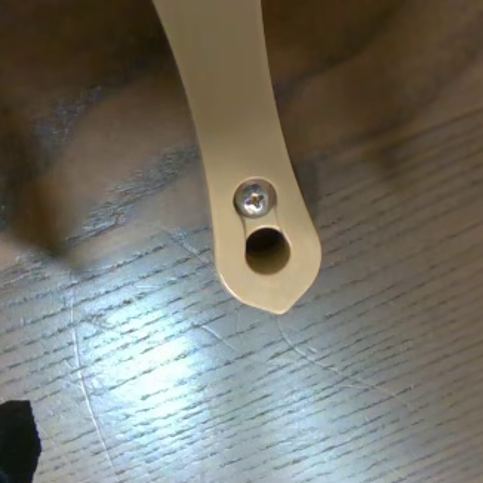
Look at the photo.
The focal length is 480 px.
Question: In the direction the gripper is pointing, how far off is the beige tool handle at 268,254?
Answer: 3.3 centimeters

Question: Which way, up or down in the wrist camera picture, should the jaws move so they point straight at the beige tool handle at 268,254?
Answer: up

